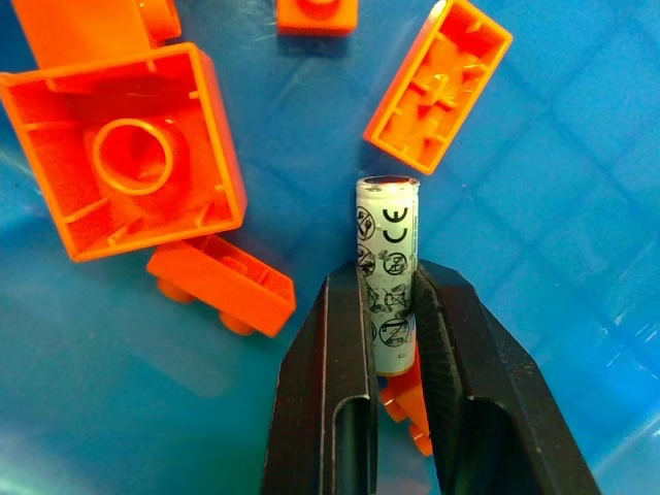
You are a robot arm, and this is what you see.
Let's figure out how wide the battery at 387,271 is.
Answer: 0.011m
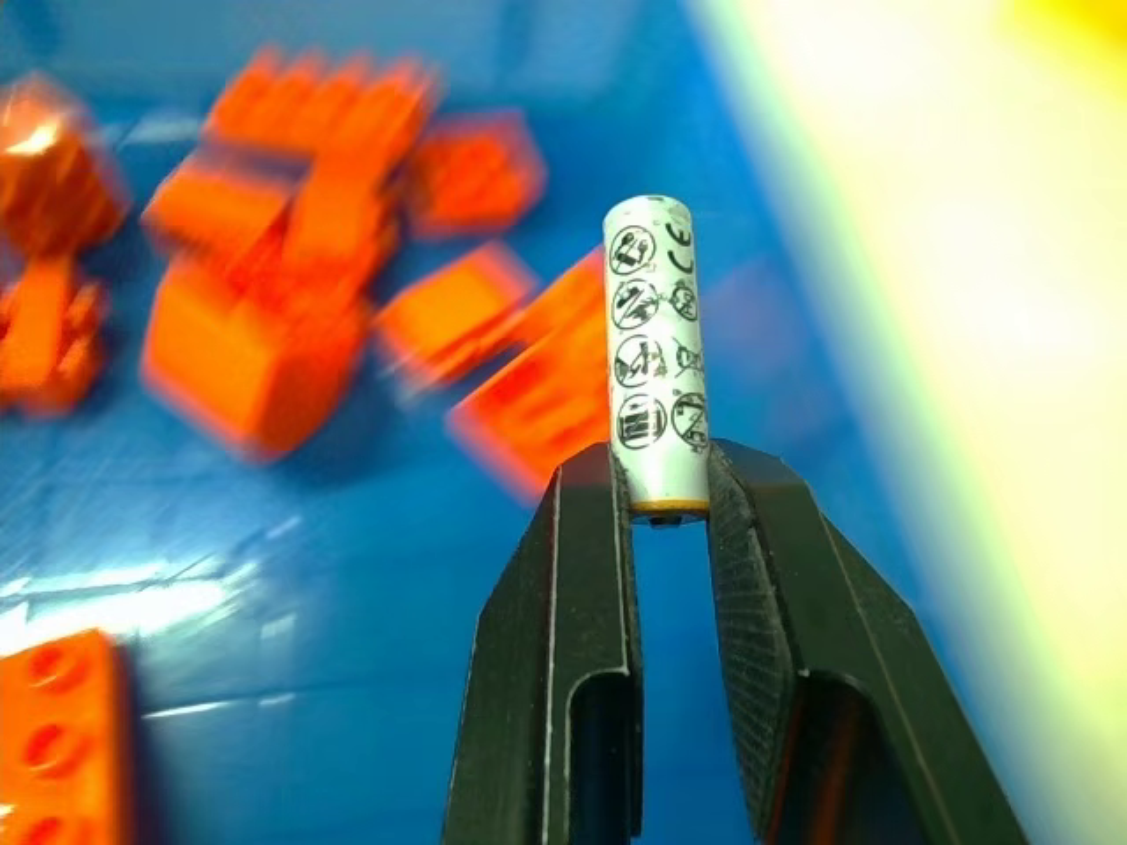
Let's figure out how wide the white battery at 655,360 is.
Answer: 0.014m
